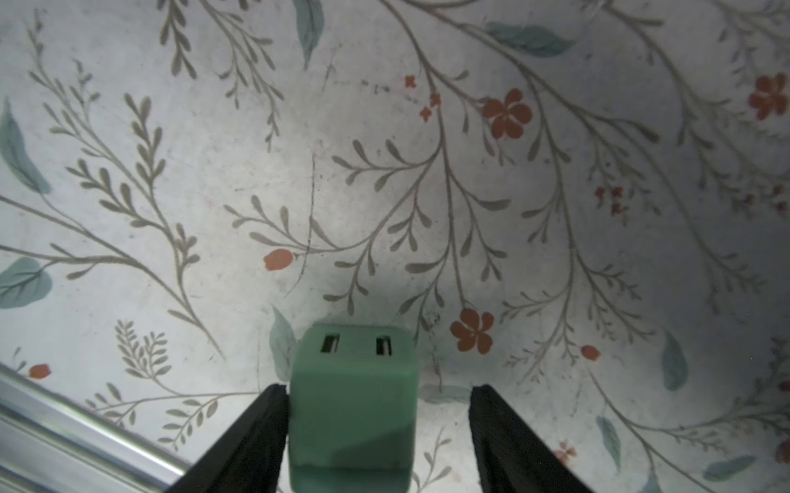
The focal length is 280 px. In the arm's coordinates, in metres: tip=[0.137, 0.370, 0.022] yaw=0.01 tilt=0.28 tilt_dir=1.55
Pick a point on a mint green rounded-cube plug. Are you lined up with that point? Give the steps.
Mint green rounded-cube plug: pixel (355, 374)
Spot straight below the gripper: (388, 401)
Gap right in the picture ≈ -0.011 m
Gap up in the picture ≈ 0.016 m
Picture right, in the arm's axes = (cos(yaw), sin(yaw)) = (cos(0.01), sin(0.01)) = (1.000, 0.010)
Picture up, in the arm's axes = (-sin(yaw), cos(yaw)) = (-0.010, 1.000)
Move = gap right * picture right + gap up * picture up = -0.011 * (1.000, 0.010) + 0.016 * (-0.010, 1.000) = (-0.011, 0.016) m
Goal = tip + move = (0.137, 0.370) + (-0.011, 0.016) = (0.126, 0.386) m
Length of the move = sqrt((-0.011)^2 + 0.016^2) = 0.019 m
Lined up (within 0.02 m)? 0.019 < 0.02, so yes
